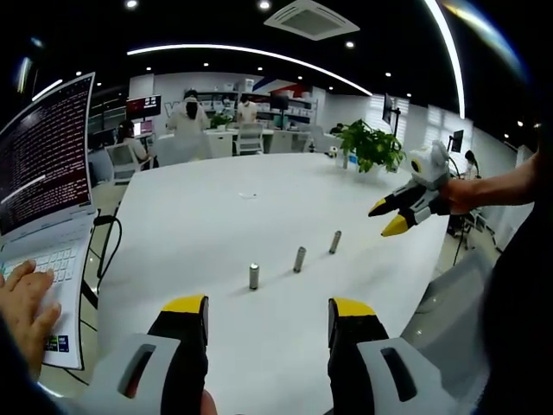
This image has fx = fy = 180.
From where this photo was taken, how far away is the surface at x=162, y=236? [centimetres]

39.8

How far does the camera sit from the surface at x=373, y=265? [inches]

14.4

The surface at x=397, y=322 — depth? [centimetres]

23.1

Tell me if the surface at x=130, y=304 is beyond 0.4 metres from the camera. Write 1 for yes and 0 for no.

0

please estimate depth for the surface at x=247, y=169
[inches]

35.6

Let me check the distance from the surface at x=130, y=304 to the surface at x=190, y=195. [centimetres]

44.7

